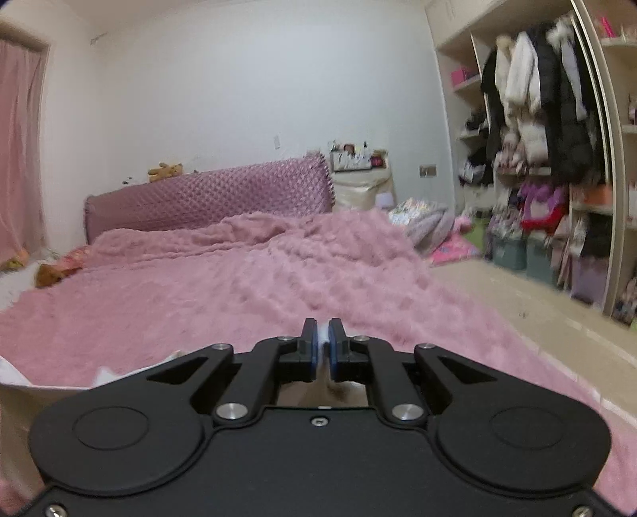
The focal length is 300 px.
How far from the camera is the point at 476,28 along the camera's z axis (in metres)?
1.430

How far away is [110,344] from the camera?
53.8 centimetres

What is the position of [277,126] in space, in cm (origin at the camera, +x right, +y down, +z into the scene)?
(-34.6, -103.0, 211.3)

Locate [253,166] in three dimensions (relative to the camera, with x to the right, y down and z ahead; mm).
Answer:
(-497, -680, 2035)

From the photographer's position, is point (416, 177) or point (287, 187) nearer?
point (287, 187)

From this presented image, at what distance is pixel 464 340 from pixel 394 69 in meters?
2.454

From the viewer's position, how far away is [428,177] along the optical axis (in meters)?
2.381

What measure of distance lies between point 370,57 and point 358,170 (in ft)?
3.488

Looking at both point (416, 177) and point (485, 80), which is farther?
point (416, 177)

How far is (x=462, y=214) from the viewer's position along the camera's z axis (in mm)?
2351

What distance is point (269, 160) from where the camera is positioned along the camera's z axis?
7.086ft

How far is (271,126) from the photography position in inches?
82.87

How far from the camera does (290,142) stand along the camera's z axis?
215.4 cm

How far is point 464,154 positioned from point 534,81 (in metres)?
1.238

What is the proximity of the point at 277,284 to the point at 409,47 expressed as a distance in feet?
8.058

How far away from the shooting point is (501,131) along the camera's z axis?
5.689ft

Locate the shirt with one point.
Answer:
[18, 412]

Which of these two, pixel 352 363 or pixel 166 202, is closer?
pixel 352 363
